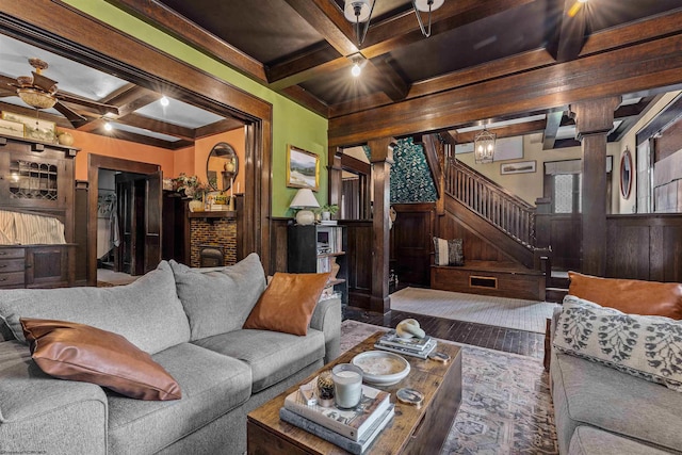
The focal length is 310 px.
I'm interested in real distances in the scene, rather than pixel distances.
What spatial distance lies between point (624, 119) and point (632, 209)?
62.3 inches

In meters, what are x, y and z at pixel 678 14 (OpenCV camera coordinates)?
(2.79, -1.76, 2.57)

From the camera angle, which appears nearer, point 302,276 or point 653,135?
point 302,276

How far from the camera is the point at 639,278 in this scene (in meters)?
3.00

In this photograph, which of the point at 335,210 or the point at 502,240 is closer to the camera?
the point at 335,210

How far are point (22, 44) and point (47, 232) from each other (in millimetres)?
2599

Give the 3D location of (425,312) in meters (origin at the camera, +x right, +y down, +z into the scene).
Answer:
(1.16, 1.17, 4.27)

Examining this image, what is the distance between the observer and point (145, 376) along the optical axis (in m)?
1.25

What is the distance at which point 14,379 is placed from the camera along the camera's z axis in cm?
109

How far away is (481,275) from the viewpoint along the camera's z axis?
528 centimetres

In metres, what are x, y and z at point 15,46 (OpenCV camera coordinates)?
(-3.26, -1.81, 3.11)

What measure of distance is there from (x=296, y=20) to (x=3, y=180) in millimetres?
4596

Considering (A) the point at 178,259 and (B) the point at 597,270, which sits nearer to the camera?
(B) the point at 597,270

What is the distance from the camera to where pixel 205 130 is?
5.63 meters

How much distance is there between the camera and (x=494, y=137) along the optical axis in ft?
18.5

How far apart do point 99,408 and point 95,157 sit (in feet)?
18.9

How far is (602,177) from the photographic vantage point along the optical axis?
9.81ft

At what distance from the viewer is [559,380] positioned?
152 centimetres

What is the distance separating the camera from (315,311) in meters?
2.29

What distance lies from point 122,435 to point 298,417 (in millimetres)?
648

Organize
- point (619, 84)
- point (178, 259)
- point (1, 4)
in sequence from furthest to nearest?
point (178, 259), point (619, 84), point (1, 4)

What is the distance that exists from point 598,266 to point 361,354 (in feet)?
9.10

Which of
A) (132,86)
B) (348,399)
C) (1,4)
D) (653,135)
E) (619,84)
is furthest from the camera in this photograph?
(653,135)
